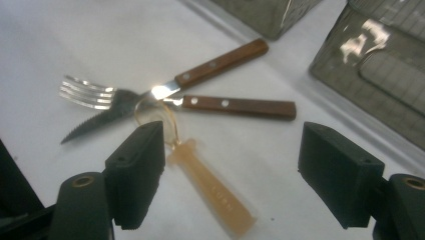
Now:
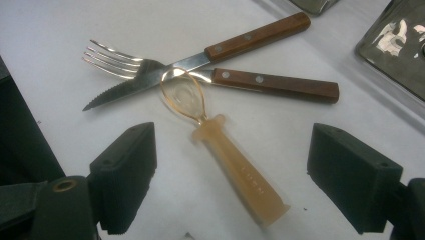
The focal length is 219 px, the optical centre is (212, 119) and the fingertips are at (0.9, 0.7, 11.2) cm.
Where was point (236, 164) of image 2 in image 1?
[208, 184]
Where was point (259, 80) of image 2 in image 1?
[225, 104]
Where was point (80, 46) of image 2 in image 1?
[55, 80]
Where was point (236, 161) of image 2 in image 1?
[207, 181]
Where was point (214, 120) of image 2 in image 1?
[185, 144]
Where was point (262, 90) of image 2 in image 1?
[228, 113]
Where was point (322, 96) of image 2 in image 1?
[282, 115]
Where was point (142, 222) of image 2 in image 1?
out of view
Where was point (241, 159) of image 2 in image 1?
[212, 179]
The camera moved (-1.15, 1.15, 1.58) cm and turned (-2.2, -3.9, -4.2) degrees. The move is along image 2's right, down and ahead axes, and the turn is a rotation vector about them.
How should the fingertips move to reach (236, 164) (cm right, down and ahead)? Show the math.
In image 1: (208, 184)
Lens distortion: small
Corrected for the turn = (208, 184) rotated by (2.2, 3.9, 4.2) degrees = (218, 175)
Parallax in x = 218 - 236 = -18 px
Pixels from centre = 218 - 212 = 6 px
Depth = (focal length × move right - pixels from centre × move ahead) / parallax = (219 × (-1.15) - 6 × 1.58) / (-18) = (-251.85 - 9.48) / (-18) = -261.33 / (-18) = 14.5 cm
Right of the camera = (x - centre x) × depth / focal length = (236 - 212) × 14.5 / 219 = 1.6 cm
Down from the camera = (y - centre y) × depth / focal length = (164 - 119) × 14.5 / 219 = 3.0 cm
Offset = (right, down, depth) - fingertips = (1.6, 3.0, 14.5) - (0.9, 0.7, 11.2) = (0.7, 2.3, 3.3) cm
Between the fingers? no
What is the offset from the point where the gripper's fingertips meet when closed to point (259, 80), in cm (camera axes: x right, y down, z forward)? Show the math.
In image 1: (225, 104)
Lens distortion: small
Corrected for the turn = (225, 104) rotated by (2.2, 3.9, 4.2) degrees = (241, 97)
Parallax in x = 241 - 259 = -18 px
Pixels from centre = 241 - 212 = 29 px
Depth = (focal length × move right - pixels from centre × move ahead) / parallax = (219 × (-1.15) - 29 × 1.58) / (-18) = (-251.85 - 45.82) / (-18) = -297.67 / (-18) = 16.5 cm
Right of the camera = (x - centre x) × depth / focal length = (259 - 212) × 16.5 / 219 = 3.5 cm
Down from the camera = (y - centre y) × depth / focal length = (80 - 119) × 16.5 / 219 = -2.9 cm
Offset = (right, down, depth) - fingertips = (3.5, -2.9, 16.5) - (0.9, 0.7, 11.2) = (2.6, -3.6, 5.3) cm
Between the fingers? no
